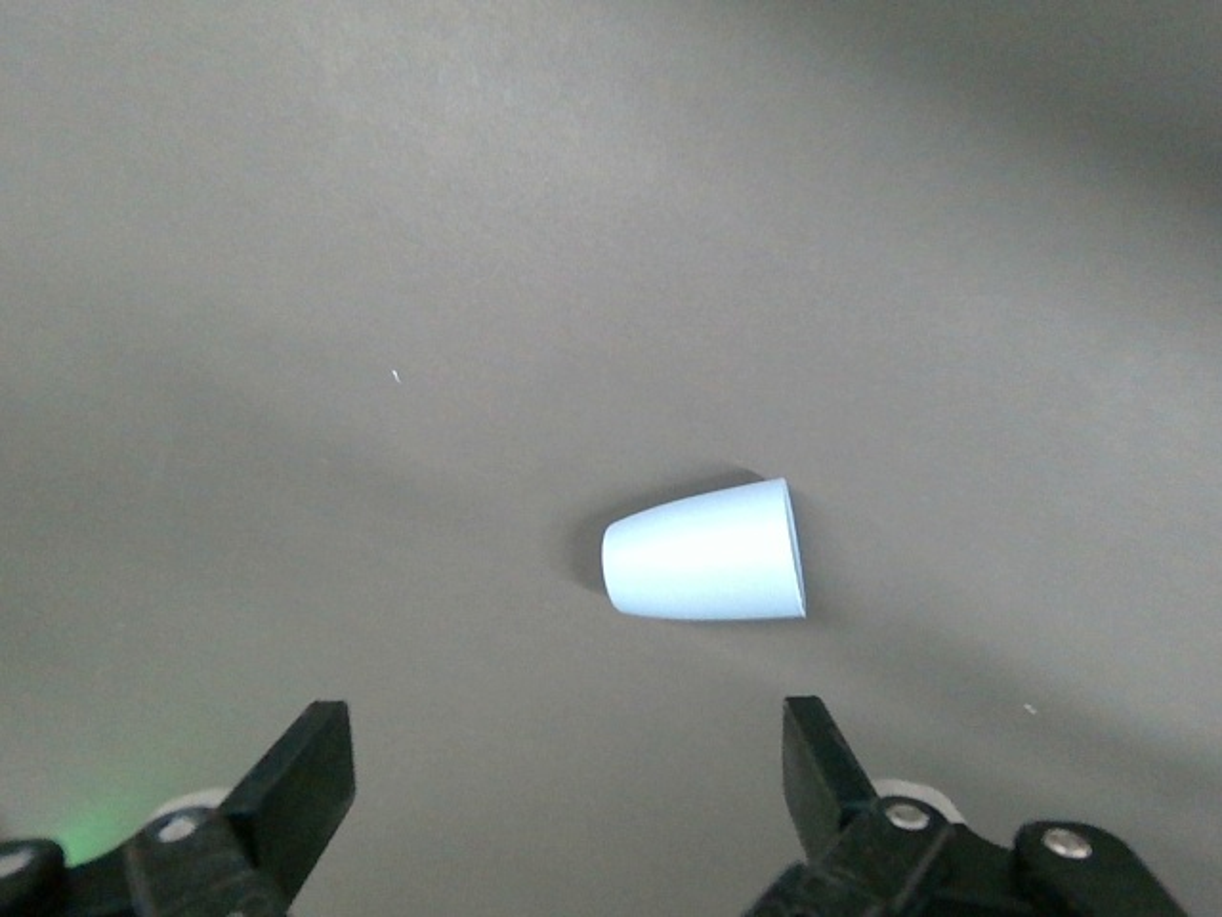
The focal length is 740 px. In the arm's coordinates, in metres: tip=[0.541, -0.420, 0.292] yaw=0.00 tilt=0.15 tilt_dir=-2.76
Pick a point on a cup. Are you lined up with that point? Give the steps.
Cup: pixel (711, 554)
Where the gripper would land: (665, 506)
Gap right in the image ~ 0.027 m
Gap up in the image ~ -0.019 m
Image right, in the arm's axes = (cos(yaw), sin(yaw)) = (cos(0.00), sin(0.00)) = (1.000, 0.000)
Image up, in the arm's axes = (-sin(yaw), cos(yaw)) = (0.000, 1.000)
Move = gap right * image right + gap up * image up = 0.027 * (1.000, 0.000) + (-0.019) * (0.000, 1.000) = (0.027, -0.019) m
New position = tip + move = (0.541, -0.420) + (0.027, -0.019) = (0.568, -0.439) m
Length of the move = sqrt(0.027**2 + (-0.019)**2) = 0.033 m
Lined up (within 0.02 m)? 0.033 >= 0.02, so no
